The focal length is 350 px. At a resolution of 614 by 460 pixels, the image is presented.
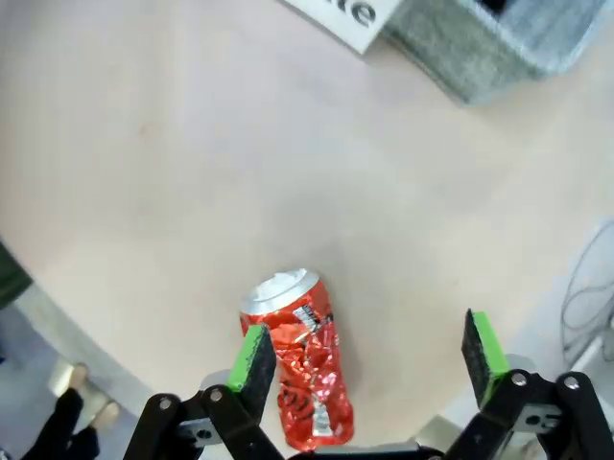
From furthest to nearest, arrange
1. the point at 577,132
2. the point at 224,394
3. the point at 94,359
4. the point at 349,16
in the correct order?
the point at 94,359 > the point at 577,132 > the point at 349,16 > the point at 224,394

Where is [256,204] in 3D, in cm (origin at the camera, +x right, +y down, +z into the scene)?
(-3.4, -2.1, 23.2)

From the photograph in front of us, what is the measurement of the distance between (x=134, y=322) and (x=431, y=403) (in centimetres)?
25.6

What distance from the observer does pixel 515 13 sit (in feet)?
0.608

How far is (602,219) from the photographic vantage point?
0.751ft

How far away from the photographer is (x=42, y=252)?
24.3 cm

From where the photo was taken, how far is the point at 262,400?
11.4cm

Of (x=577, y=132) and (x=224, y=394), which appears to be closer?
(x=224, y=394)

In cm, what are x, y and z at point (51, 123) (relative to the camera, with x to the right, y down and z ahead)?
(-21.2, -9.3, 22.3)

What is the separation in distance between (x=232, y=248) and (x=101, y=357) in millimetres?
1301

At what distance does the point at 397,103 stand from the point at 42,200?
0.958 feet

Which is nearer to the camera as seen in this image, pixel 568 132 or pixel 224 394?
pixel 224 394

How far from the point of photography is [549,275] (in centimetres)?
23.7

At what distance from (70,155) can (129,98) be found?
0.069 m

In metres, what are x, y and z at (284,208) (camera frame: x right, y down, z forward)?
(-0.015, -0.018, 0.232)

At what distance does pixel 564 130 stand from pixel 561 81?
0.136ft

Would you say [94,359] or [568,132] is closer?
[568,132]

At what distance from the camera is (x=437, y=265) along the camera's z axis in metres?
0.237

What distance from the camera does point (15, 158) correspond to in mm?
228

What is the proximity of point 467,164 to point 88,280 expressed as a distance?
0.306 m

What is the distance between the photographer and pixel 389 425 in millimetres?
266

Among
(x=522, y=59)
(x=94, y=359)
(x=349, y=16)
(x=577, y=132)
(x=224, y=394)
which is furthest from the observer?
(x=94, y=359)

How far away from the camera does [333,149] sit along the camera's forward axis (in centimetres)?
22.5
